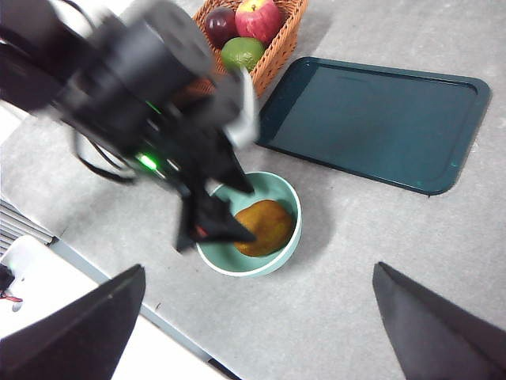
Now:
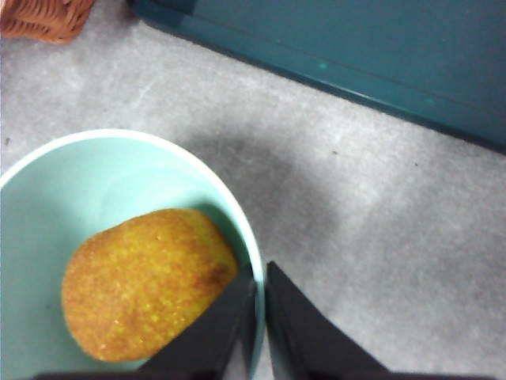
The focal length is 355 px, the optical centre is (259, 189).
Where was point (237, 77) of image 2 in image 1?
[293, 162]
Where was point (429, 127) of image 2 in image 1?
[365, 177]
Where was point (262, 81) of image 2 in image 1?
[304, 163]
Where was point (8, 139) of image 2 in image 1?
hidden
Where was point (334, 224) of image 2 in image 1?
[331, 211]
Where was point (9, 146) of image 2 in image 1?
hidden
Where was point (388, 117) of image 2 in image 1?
[351, 174]
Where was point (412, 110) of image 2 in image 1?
[358, 171]
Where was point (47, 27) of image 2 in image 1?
hidden
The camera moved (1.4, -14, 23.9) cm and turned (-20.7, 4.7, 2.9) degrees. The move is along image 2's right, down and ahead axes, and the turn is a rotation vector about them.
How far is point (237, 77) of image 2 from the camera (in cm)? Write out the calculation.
Same point in image 1: (293, 162)
Lens distortion: small
With the camera's turn undone = (293, 162) rotated by (20.7, -4.7, -2.9) degrees = (260, 22)
Parallax in y = 22 - 77 = -55 px
Pixels from centre = 22 - 189 = -167 px
Depth = (focal length × move down - pixels from centre × move ahead) / parallax = (355 × (-14) - (-167) × 23.9) / (-55) = (-4970 - (-3991.3)) / (-55) = -978.7 / (-55) = 17.8 cm
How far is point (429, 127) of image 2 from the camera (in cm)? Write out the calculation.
Same point in image 1: (365, 177)
Lens distortion: small
With the camera's turn undone = (365, 177) rotated by (20.7, -4.7, -2.9) degrees = (337, 38)
Parallax in x = 337 - 429 = -92 px
Pixels from centre = 337 - 259 = 78 px
Depth = (focal length × move right - pixels from centre × move ahead) / parallax = (355 × 1.4 - 78 × 23.9) / (-92) = (497 - 1864.2) / (-92) = -1367.2 / (-92) = 14.9 cm
